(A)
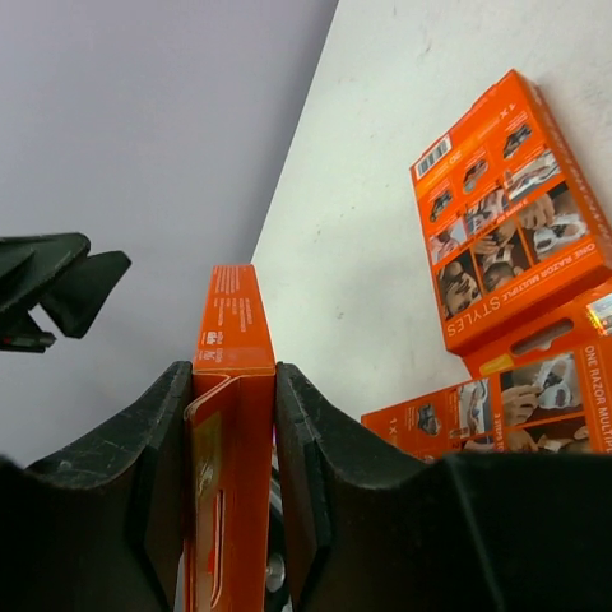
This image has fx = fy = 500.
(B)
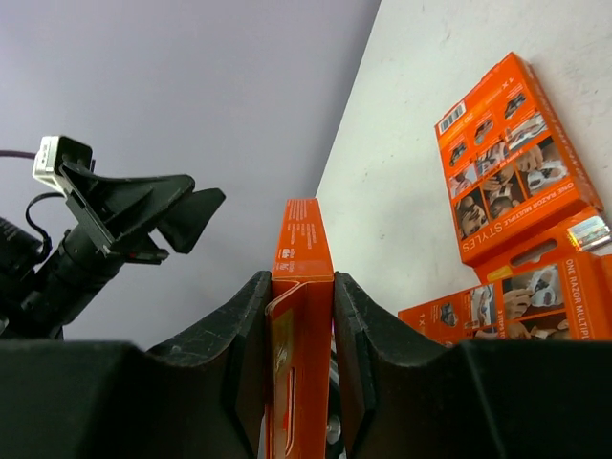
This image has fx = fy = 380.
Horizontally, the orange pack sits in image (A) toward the right.
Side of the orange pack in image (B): right.
